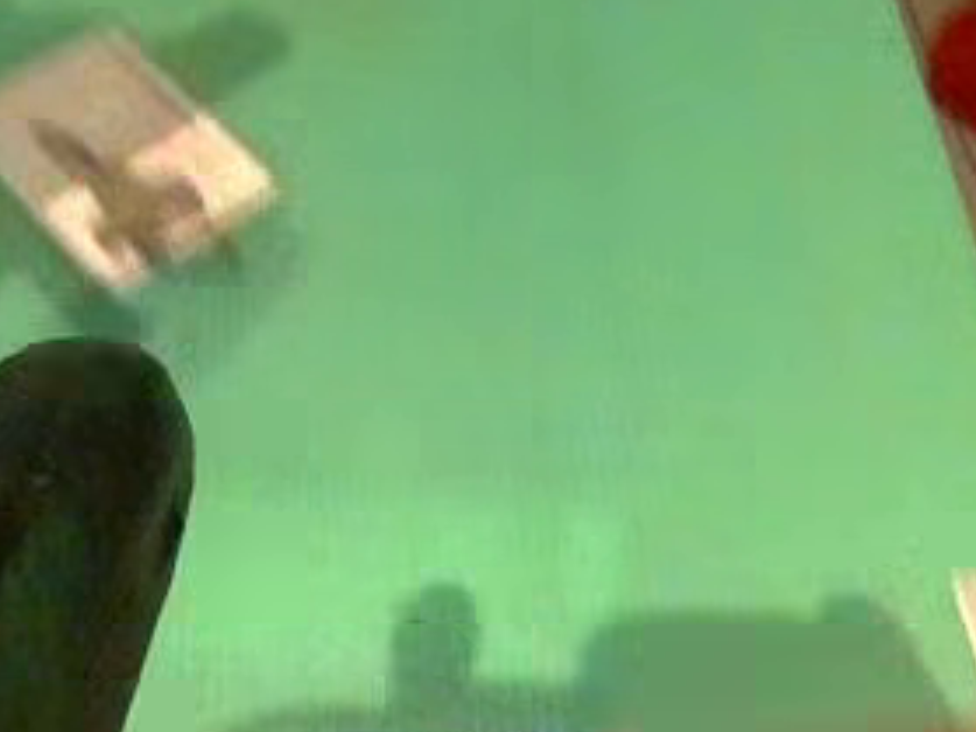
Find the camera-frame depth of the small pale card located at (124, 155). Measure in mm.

351 millimeters

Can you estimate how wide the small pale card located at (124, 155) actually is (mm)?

52 millimeters

